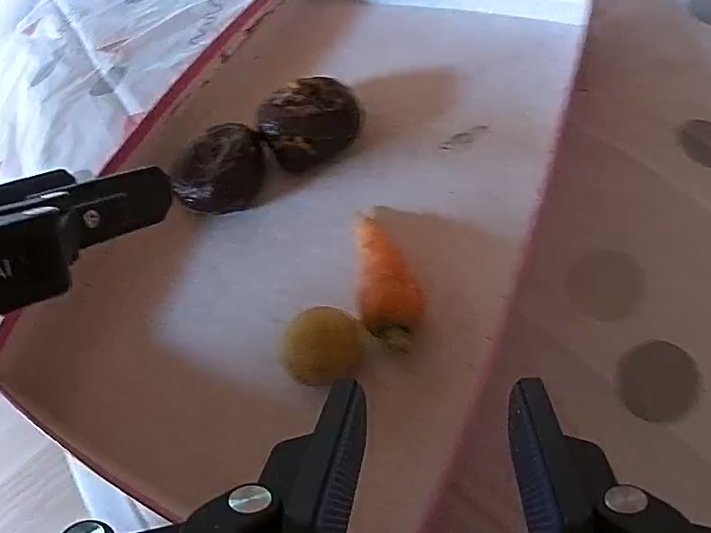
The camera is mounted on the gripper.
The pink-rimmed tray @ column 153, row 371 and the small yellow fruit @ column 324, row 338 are 0.080 meters apart.
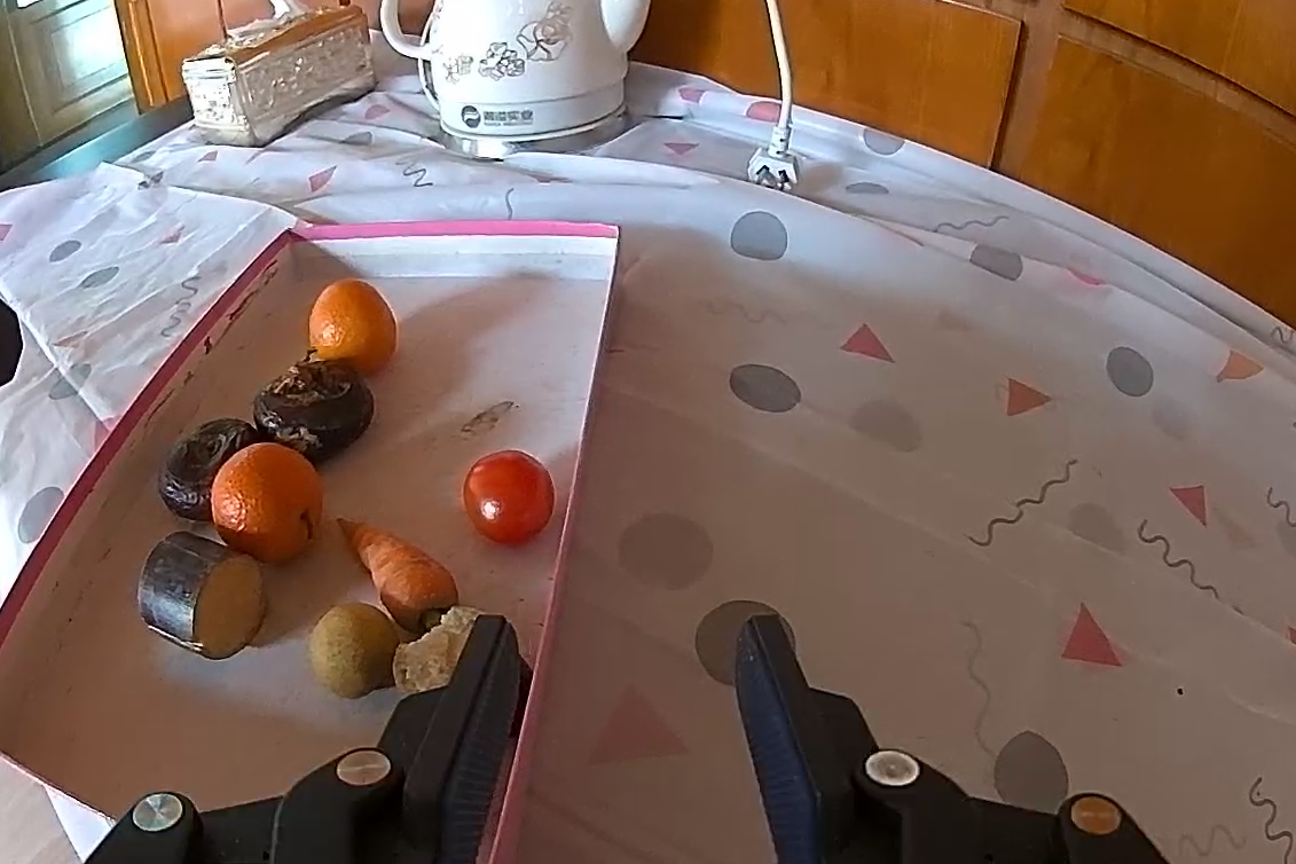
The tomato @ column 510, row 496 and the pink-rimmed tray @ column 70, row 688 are 0.174 meters apart.
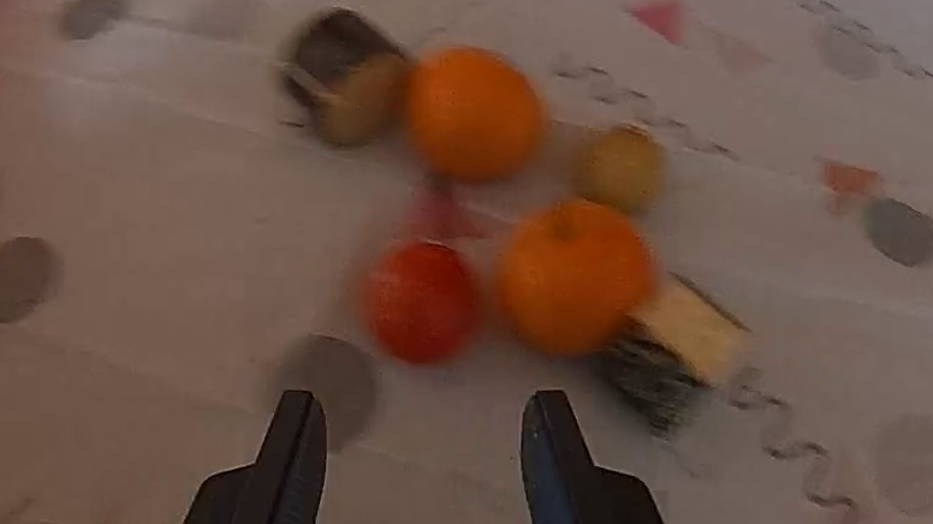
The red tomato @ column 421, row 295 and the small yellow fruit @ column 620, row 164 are 0.071 meters apart.
